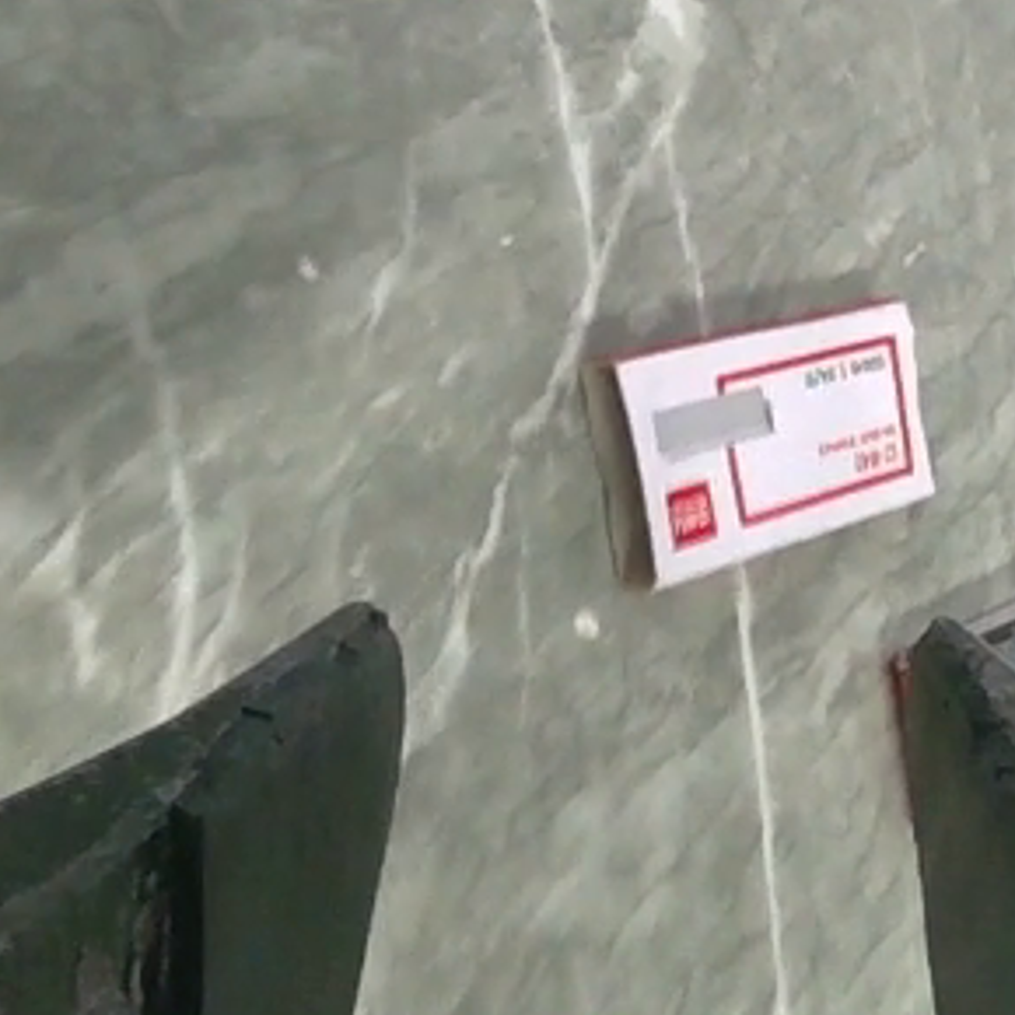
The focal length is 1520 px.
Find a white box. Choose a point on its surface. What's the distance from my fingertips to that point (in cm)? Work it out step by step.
Where the fingertips would meet: at (651, 639), depth ≈ 14.9 cm
White box: at (764, 418), depth ≈ 26.8 cm
Ahead = object depth - fingertip depth = 26.8 - 14.9 = 11.9 cm
Right of the fingertips ≈ 1.5 cm
Down from the fingertips ≈ -2.5 cm
Distance = √(ahead² + right² + down²) = √(11.9² + 1.5² + (-2.5)²) = 12.3 cm
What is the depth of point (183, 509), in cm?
21.7
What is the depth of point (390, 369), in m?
0.24
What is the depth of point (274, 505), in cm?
22.5
